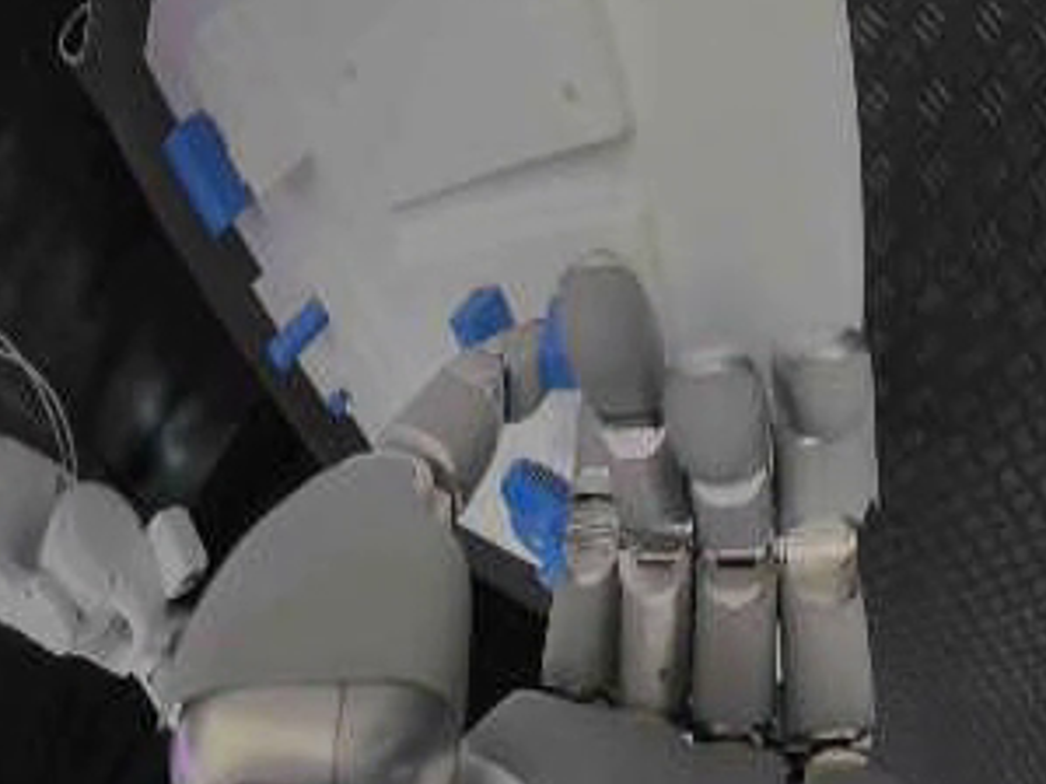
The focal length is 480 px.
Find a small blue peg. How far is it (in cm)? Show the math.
Pixel: (536, 509)
Edge pixels: (535, 460), (535, 565)
Apparent size = 565 - 460 = 105 px
Actual size ≈ 5.0 cm
Depth = focal length × actual size / apparent size = 480 × 5.0 / 105 = 22.9 cm
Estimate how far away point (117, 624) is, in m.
0.253
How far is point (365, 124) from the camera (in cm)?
14.7
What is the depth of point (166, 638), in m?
0.278
